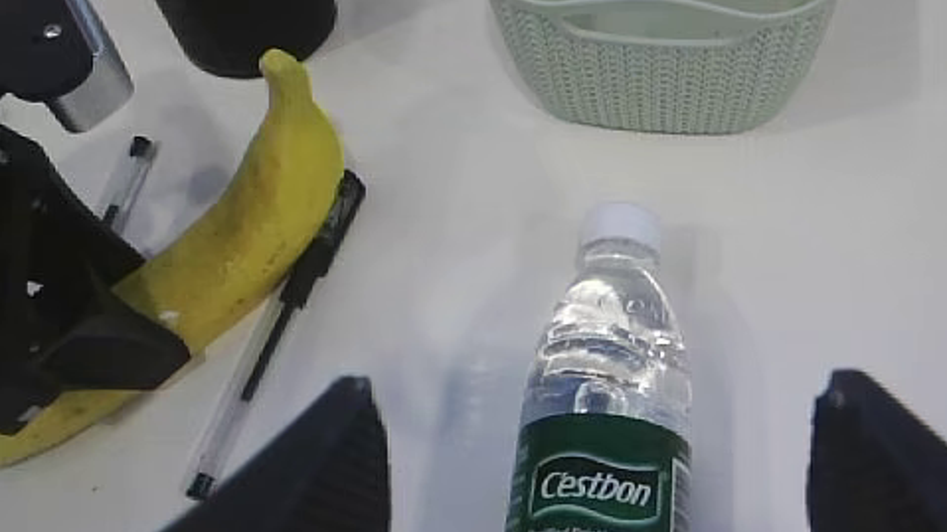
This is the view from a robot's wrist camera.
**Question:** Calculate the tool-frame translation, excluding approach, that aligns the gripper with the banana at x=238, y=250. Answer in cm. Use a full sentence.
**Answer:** Move the gripper 13.4 cm to the left and 10.2 cm down.

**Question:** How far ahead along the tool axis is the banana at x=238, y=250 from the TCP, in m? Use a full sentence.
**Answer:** In the gripper's forward direction, the gap from the tips to the banana at x=238, y=250 measures 0.242 m.

